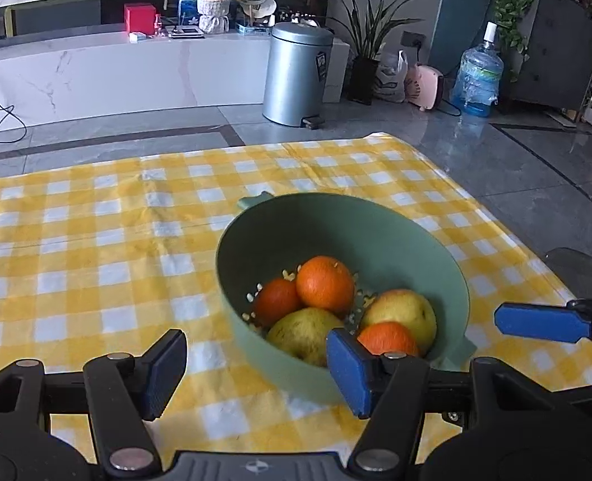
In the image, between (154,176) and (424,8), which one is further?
(424,8)

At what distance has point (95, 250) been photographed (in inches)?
15.47

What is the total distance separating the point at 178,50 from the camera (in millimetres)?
1527

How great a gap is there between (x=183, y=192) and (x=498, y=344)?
1.300 feet

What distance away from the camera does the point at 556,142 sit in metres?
2.359

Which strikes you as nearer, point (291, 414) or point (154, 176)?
point (291, 414)

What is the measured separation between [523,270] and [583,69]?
131.21 inches

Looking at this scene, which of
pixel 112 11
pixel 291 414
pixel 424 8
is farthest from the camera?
pixel 424 8

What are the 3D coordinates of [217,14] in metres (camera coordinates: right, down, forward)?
(-0.325, -0.986, 1.616)

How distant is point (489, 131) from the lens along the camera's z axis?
217.2 cm

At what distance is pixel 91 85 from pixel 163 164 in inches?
48.37

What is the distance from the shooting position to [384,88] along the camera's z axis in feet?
6.905

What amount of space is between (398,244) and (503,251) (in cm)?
21.7

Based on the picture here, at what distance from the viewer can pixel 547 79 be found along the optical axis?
2.517 m

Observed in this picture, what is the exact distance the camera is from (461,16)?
2.242 m

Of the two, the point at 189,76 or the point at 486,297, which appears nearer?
the point at 486,297

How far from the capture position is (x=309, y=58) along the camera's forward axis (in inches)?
60.14

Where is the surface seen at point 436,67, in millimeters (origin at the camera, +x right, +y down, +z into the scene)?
(933, -1109, 2446)

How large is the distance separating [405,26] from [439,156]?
3.281 ft

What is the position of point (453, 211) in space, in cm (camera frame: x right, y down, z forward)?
(22.4, -4.0, 56.3)

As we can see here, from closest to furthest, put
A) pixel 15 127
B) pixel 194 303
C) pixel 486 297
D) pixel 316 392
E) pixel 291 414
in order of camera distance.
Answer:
pixel 316 392 < pixel 291 414 < pixel 194 303 < pixel 486 297 < pixel 15 127

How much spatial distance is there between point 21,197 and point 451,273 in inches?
19.12

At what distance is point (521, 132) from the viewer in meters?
2.319
